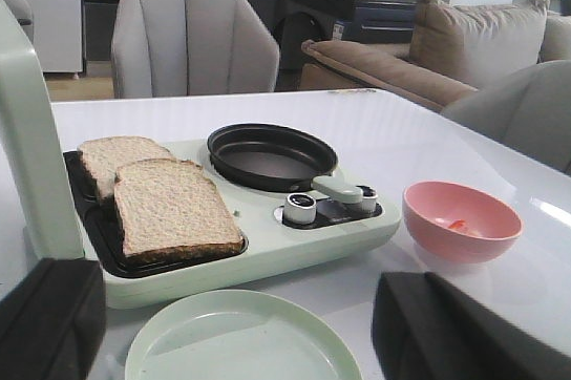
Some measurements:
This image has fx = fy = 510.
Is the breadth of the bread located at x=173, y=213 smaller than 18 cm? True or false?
True

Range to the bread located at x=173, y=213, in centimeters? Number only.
48.3

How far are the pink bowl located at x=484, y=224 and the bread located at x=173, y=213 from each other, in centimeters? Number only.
39.7

